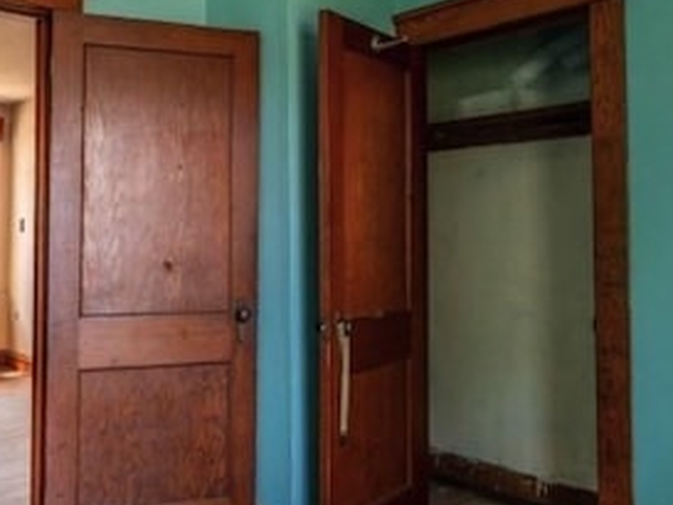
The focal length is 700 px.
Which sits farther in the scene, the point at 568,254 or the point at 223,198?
the point at 568,254

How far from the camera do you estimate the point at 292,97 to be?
2839 mm

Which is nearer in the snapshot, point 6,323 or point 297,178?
point 297,178

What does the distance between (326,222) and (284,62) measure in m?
0.76

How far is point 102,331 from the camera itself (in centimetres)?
260

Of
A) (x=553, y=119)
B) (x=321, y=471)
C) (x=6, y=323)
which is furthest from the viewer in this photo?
(x=6, y=323)

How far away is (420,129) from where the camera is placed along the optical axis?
122 inches

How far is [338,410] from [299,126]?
1146 millimetres

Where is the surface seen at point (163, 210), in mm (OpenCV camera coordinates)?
(-687, -161, 2730)

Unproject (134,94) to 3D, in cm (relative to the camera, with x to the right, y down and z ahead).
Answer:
(-79, -60, 269)

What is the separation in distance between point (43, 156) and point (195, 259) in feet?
2.29

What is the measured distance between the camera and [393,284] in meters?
2.91

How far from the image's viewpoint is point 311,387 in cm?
281

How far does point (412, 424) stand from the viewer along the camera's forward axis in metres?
3.02

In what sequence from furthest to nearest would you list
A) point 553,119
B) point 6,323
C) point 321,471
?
point 6,323
point 553,119
point 321,471

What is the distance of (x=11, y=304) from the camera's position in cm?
689

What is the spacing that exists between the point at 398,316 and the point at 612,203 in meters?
0.93

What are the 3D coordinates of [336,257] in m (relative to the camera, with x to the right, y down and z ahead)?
(-0.01, 0.02, 2.56)

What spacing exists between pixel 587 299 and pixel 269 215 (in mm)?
1606

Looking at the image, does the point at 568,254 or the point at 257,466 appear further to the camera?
the point at 568,254

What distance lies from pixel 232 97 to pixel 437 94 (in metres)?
1.54

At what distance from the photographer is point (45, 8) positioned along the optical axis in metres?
2.61

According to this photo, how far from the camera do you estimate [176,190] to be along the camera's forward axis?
9.05 ft
